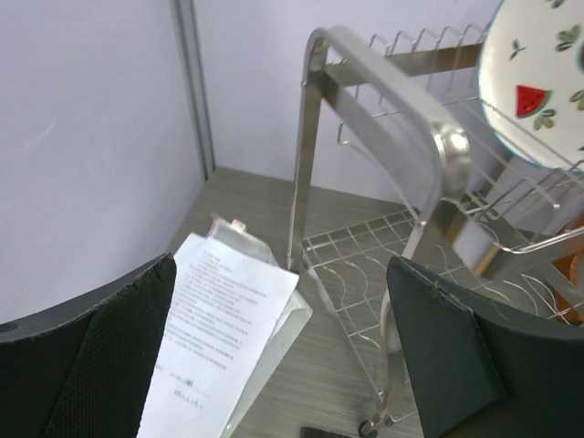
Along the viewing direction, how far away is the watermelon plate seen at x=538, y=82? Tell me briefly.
Close to 33.9cm.

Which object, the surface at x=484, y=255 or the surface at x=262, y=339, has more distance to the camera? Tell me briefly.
That's the surface at x=262, y=339.

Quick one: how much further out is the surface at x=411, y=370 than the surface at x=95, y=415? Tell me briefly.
by 3.8cm

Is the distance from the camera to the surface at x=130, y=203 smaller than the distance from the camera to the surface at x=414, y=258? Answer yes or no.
no

